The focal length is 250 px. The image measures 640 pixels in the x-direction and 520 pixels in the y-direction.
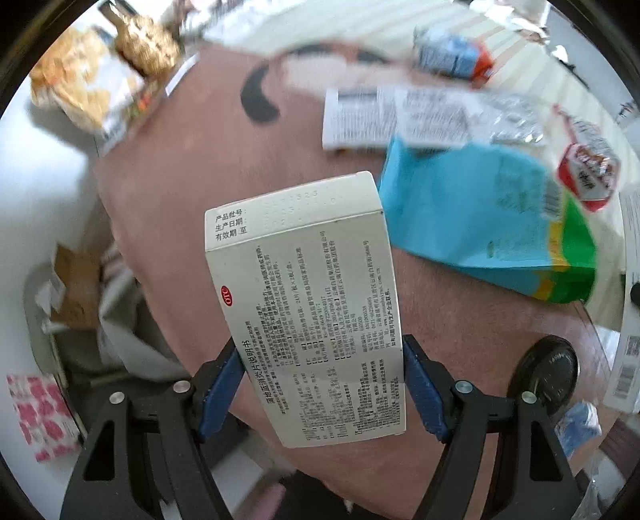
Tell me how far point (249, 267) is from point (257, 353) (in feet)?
0.118

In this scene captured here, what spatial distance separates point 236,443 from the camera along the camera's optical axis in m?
0.687

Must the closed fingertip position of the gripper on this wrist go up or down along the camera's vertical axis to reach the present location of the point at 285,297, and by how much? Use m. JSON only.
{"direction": "up", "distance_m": 0.025}

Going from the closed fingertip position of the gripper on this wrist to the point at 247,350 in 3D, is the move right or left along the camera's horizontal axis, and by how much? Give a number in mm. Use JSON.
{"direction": "left", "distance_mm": 31}

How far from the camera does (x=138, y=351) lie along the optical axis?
0.470 metres

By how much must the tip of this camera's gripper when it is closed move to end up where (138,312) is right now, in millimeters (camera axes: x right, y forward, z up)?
(-492, 393, -72)

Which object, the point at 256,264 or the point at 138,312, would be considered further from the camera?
the point at 138,312

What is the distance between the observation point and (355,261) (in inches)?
3.41

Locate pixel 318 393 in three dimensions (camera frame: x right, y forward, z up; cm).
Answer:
(-0.1, 10.1, -5.4)

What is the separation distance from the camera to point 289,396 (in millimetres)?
101

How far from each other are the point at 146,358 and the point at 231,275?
0.638 m

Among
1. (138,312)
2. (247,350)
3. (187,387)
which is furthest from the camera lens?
(138,312)

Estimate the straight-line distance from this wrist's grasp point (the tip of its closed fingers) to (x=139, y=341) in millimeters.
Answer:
560

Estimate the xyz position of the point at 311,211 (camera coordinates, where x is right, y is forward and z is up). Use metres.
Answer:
(-0.004, 0.085, 0.022)

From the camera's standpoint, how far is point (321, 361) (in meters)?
0.097

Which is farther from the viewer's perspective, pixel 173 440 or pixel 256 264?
pixel 256 264

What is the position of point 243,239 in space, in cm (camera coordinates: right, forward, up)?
(-2.8, 8.5, 1.2)

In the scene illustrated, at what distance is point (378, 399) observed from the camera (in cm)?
10.1

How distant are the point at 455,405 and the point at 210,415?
0.080 metres

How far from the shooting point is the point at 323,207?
0.085m

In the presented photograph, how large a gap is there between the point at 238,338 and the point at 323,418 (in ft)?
0.188

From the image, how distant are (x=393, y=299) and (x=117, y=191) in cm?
29.4

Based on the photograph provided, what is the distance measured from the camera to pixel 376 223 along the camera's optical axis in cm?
8.3

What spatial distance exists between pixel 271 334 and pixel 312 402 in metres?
0.040

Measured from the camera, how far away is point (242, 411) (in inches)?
5.87

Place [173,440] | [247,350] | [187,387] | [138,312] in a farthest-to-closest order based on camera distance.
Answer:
[138,312] > [247,350] > [187,387] > [173,440]

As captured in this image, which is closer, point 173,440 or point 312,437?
point 173,440
